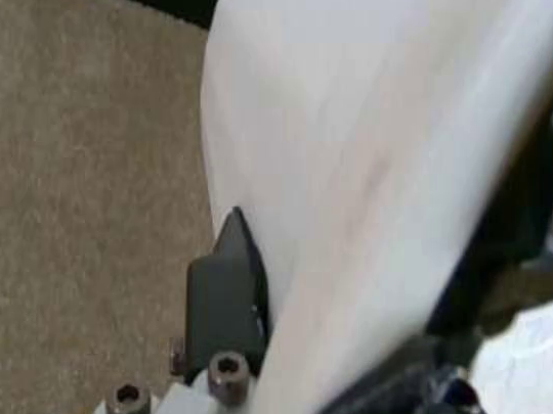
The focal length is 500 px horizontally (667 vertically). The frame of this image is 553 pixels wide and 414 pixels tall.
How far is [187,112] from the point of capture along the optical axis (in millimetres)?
487

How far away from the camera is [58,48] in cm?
43.4

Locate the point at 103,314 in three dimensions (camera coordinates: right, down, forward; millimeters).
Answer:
(-141, 66, 390)

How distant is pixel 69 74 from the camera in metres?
0.432

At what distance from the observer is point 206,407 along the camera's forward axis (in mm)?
82

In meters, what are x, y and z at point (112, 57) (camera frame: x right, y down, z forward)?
(-0.155, -0.106, 0.460)

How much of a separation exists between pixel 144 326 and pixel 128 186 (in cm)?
9.6

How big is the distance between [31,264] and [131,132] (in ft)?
0.427

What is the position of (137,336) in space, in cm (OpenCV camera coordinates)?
(-11.5, 8.1, 39.9)

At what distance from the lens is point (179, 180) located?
46.2 cm

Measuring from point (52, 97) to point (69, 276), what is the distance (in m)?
0.123

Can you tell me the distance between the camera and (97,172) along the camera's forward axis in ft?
1.380

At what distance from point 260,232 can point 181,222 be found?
1.115ft

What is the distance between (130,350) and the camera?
0.394 m

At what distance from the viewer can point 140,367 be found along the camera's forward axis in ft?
1.294

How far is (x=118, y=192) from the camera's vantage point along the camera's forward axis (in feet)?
1.396
